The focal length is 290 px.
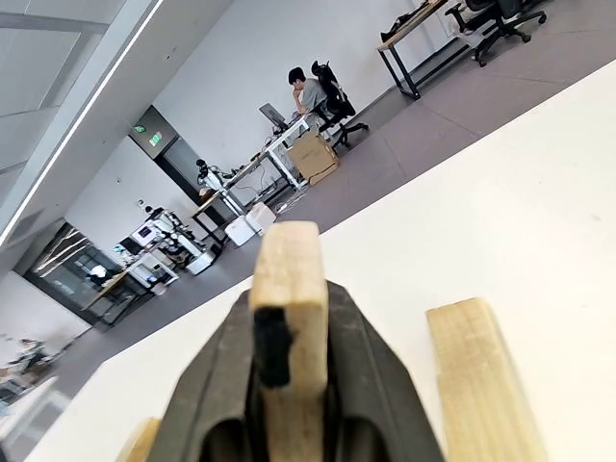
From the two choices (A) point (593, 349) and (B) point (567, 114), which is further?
(B) point (567, 114)

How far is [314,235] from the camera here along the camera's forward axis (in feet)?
0.245

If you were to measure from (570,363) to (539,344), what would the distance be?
1.7 centimetres

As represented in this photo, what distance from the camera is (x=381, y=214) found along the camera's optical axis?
1.302ft

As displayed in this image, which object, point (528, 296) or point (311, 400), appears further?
point (528, 296)

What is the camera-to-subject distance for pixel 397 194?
402mm

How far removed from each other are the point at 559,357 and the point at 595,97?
283mm

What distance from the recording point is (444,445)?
0.510ft

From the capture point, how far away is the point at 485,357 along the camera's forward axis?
171mm

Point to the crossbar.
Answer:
(287,319)

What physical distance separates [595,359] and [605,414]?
2.8 centimetres

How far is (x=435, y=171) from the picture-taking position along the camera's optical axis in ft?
1.251

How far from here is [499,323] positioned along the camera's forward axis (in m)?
0.190

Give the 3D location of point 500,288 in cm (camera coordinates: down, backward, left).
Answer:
(2.4, -20.9, -14.1)

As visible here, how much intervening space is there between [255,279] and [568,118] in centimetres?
37.9

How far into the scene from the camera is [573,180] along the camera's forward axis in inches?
9.22

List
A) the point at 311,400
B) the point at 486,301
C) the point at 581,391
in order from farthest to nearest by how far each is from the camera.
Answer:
the point at 486,301
the point at 581,391
the point at 311,400

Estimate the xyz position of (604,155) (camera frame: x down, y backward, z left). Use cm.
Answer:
(-7.9, -22.9, -24.0)
